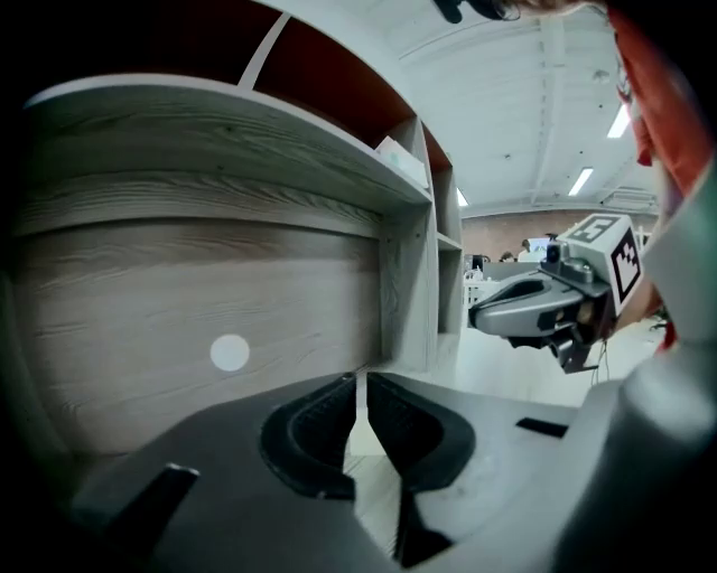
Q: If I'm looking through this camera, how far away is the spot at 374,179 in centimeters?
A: 20.3 centimeters
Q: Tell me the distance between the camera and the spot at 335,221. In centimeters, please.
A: 27.2 centimeters
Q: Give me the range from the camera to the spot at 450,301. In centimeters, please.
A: 49.7 centimeters
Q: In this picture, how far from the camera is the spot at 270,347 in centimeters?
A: 21.6 centimeters
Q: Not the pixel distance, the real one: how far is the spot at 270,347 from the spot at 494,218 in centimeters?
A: 512.9 centimeters
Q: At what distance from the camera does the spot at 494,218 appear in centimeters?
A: 343.3 centimeters
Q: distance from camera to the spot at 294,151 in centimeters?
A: 13.4 centimeters
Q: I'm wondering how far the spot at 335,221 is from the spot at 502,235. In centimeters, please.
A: 490.7 centimeters
